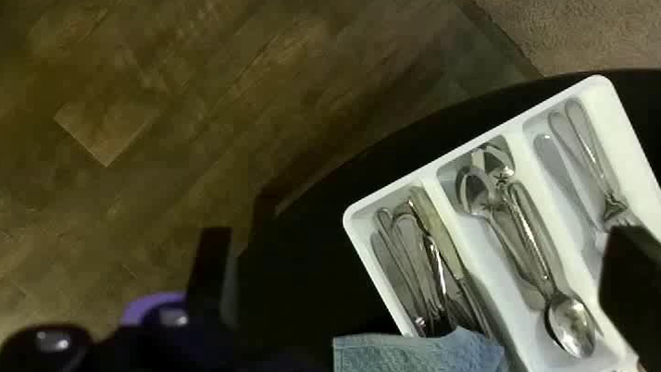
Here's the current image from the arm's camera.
- depth diff the point at (242,184) - the white tray at (638,167): 0.77 meters
- camera range to the blue cloth at (417,361): 0.62 meters
- the blue cloth at (417,361) to the point at (258,264) dist: 0.18 meters
